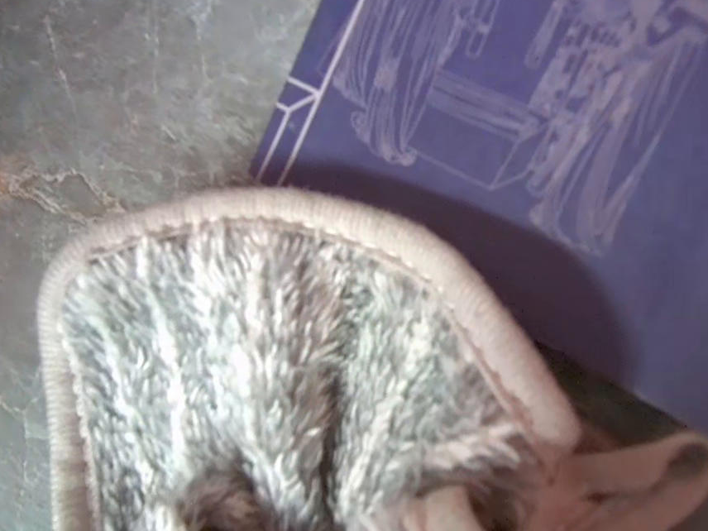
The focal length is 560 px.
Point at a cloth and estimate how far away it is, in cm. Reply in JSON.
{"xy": [317, 469], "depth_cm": 9.7}
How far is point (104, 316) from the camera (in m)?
0.110
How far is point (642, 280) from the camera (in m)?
0.093
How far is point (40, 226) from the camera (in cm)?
15.2
